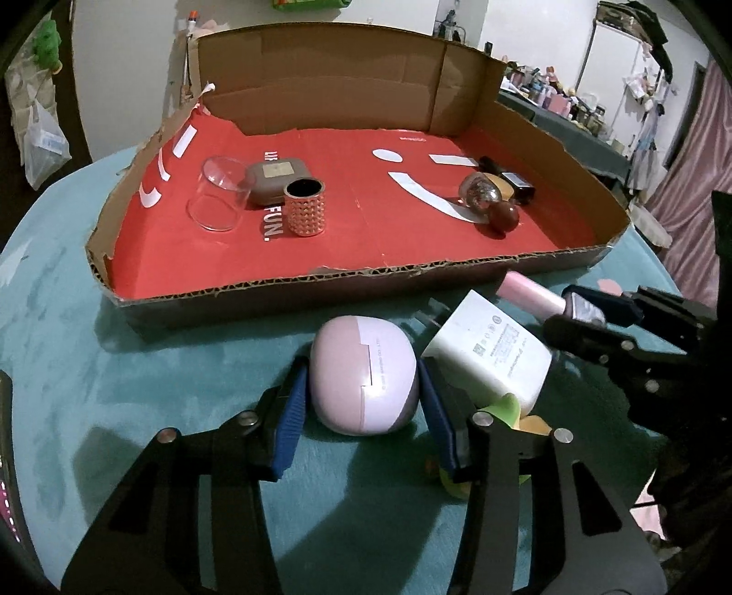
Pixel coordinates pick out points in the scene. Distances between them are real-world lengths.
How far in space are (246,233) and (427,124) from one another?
0.289 m

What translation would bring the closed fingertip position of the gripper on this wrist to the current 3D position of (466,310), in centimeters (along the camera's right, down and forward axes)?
(5.0, -2.6, 0.0)

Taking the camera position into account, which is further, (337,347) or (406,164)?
(406,164)

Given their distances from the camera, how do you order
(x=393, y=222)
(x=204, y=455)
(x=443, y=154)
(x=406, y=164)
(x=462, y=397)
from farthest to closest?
(x=443, y=154)
(x=406, y=164)
(x=393, y=222)
(x=462, y=397)
(x=204, y=455)

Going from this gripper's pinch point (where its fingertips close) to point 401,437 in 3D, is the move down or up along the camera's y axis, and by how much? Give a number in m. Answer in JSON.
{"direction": "down", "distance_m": 0.028}

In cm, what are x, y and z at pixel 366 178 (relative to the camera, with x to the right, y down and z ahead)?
(0.3, -9.8, 23.0)

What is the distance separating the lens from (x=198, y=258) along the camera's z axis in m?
0.144

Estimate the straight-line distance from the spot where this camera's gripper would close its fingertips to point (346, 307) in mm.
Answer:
34

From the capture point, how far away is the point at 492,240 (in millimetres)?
203

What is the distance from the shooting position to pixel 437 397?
0.289ft

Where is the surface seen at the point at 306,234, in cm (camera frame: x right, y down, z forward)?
(-3.6, -3.7, 17.4)

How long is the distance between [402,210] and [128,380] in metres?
0.211

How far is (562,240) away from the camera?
0.218 meters

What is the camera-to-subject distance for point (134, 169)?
0.356 ft

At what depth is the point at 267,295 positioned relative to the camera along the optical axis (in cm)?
11.2

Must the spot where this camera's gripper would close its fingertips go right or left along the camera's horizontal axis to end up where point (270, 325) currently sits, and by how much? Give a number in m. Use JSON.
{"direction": "left", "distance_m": 0.047}

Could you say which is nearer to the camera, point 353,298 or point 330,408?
point 330,408

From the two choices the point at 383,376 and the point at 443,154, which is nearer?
the point at 383,376

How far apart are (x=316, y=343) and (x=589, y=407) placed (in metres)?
0.170

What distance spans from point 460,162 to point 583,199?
0.489 ft

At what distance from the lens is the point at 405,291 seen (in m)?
0.146

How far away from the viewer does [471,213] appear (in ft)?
0.726

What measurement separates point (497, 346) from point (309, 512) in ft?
0.360

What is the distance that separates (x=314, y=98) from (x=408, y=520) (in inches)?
14.57

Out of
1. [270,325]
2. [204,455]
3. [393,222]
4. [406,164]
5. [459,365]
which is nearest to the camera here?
[204,455]

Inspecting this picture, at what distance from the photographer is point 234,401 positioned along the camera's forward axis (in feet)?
0.362

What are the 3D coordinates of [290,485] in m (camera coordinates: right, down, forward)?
(-0.030, 0.078, 0.092)
